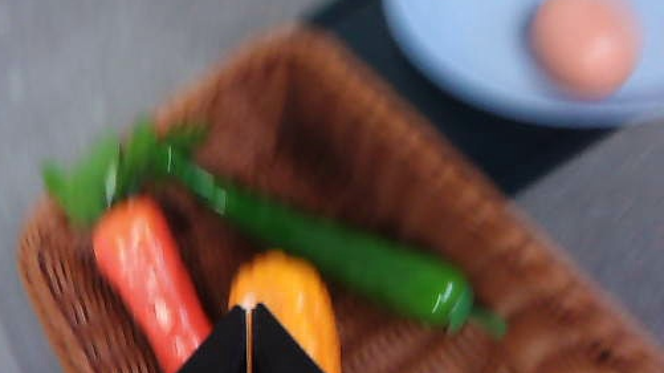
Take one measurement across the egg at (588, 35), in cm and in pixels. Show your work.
Physical size ≈ 5.8 cm
Edge pixels: (549, 75), (623, 0)
Apparent size = √((623 - 549)² + (75 - 0)²) = 105 px
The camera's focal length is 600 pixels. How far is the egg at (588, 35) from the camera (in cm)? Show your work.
Distance = focal length · physical size / apparent size = 600 · 5.8 / 105 = 33.1 cm
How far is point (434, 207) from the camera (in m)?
0.272
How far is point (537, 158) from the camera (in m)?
0.311
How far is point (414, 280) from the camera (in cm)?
26.4
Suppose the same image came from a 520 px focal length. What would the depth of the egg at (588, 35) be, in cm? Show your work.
Distance = focal length · physical size / apparent size = 520 · 5.8 / 105 = 28.7 cm
